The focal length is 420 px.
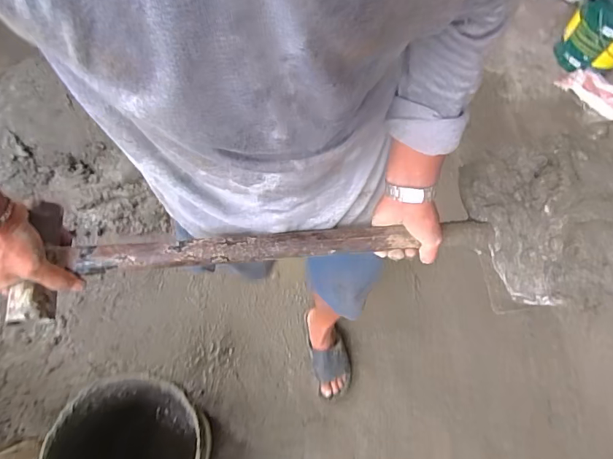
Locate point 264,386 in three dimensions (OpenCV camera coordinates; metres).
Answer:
(-0.122, 0.456, 1.230)

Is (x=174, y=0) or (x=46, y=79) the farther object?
(x=46, y=79)

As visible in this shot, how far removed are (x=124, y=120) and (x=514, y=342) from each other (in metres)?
1.29

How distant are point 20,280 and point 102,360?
832mm

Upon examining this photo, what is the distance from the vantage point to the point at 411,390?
4.079 feet

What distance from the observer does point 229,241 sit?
531 millimetres

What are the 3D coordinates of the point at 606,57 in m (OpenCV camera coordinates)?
(1.205, -0.694, 1.639)

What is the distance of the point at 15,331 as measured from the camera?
121.6cm

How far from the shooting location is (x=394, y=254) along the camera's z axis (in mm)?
569

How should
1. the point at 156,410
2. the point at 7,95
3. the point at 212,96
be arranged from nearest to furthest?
the point at 212,96 < the point at 156,410 < the point at 7,95

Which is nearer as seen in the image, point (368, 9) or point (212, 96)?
point (368, 9)

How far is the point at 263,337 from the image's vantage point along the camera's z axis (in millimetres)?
1279

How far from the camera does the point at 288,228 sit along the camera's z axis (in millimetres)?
554

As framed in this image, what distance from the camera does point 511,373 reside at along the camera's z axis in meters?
1.26

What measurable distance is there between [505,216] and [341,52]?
0.41 meters

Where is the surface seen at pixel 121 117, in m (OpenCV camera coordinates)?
(-0.167, -0.101, 0.377)

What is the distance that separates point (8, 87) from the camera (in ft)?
5.12

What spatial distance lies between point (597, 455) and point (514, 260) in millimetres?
1006

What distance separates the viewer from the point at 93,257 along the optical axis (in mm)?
506

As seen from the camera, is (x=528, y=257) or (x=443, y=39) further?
(x=528, y=257)

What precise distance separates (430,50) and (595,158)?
0.971 feet

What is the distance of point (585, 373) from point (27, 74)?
224.9 centimetres

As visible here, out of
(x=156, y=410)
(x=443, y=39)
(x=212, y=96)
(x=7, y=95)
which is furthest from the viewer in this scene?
(x=7, y=95)
